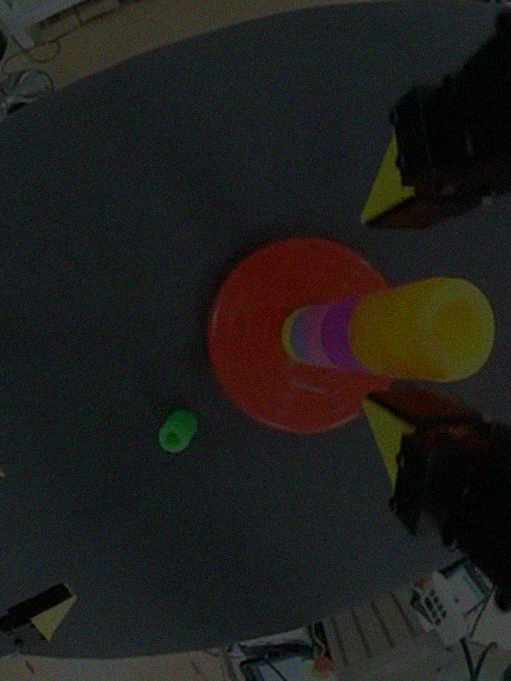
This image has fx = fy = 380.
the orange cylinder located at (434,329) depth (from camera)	9cm
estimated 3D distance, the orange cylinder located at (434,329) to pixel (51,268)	35cm
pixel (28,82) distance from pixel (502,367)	164cm
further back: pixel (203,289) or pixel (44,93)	pixel (44,93)
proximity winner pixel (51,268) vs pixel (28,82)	pixel (51,268)
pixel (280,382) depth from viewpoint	32cm
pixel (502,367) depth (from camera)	35cm
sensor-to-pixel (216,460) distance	34cm
